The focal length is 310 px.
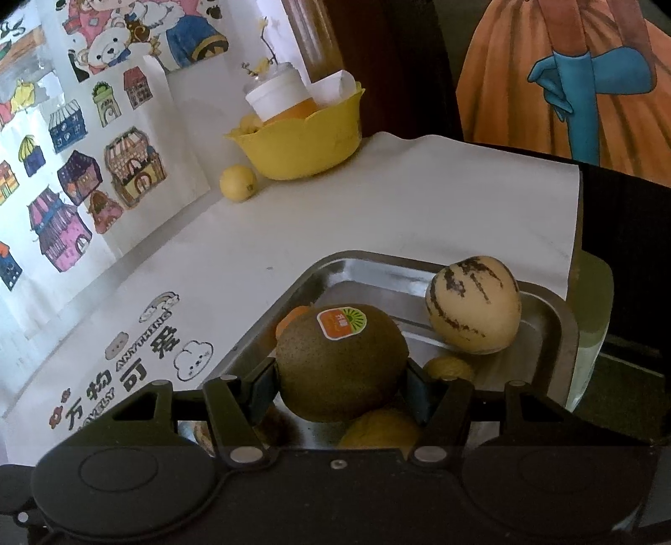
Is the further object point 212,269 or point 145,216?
point 145,216

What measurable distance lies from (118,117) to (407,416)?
0.475 meters

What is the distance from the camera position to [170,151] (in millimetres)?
384

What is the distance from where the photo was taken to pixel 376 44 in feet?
1.457

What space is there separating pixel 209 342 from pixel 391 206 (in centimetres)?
21.9

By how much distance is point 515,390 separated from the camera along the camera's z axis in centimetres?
7.6

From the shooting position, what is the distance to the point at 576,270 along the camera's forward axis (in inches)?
7.61

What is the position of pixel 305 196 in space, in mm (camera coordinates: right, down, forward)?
(-42, -118, 387)

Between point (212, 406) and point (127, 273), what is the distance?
423mm

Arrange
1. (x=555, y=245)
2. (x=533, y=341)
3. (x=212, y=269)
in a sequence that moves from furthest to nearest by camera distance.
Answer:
(x=212, y=269) > (x=555, y=245) > (x=533, y=341)

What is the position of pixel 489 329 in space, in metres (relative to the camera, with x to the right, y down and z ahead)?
(0.073, 0.020, 0.139)

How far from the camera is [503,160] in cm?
32.9

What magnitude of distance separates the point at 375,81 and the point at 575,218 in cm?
42.3

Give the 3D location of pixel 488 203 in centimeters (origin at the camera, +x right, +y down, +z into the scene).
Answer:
(14.7, -8.3, 27.4)

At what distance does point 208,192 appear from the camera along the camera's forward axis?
454mm

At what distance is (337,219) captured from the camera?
1.062ft

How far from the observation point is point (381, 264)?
9.21 inches

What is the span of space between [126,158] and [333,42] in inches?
14.03

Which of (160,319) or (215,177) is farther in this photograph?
(215,177)

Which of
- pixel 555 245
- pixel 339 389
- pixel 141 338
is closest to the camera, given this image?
pixel 339 389

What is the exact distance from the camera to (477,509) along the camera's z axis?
0.127ft

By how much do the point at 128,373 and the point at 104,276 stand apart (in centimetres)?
20.0
